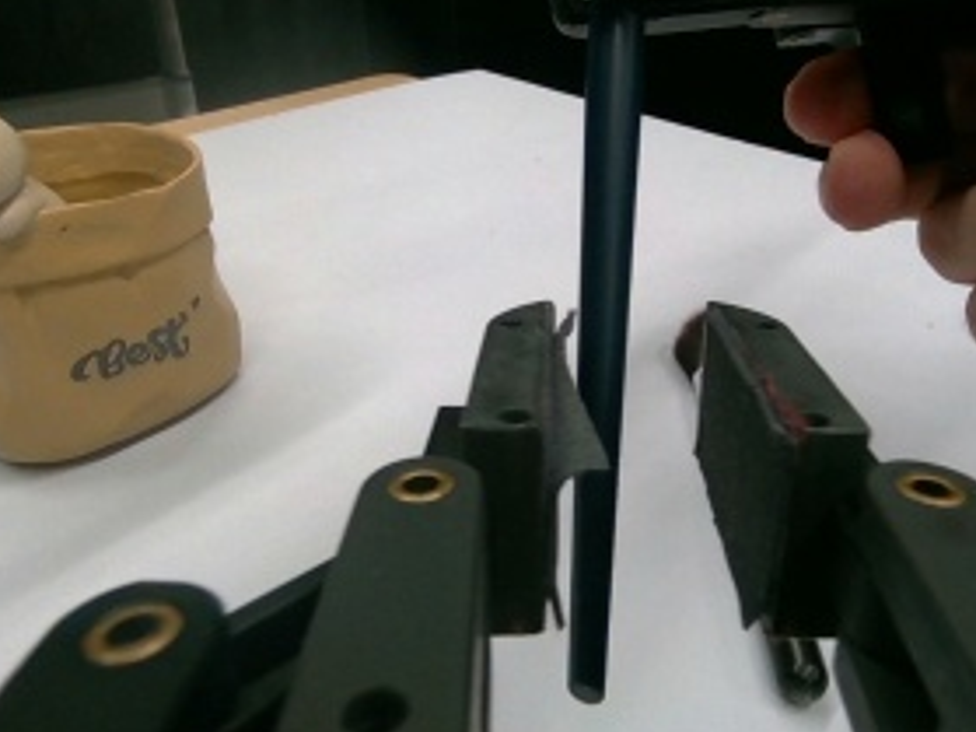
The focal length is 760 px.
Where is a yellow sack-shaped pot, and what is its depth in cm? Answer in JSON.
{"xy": [78, 309], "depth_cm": 20.1}
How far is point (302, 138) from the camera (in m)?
0.47
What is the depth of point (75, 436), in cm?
21.5
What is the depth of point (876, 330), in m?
0.31
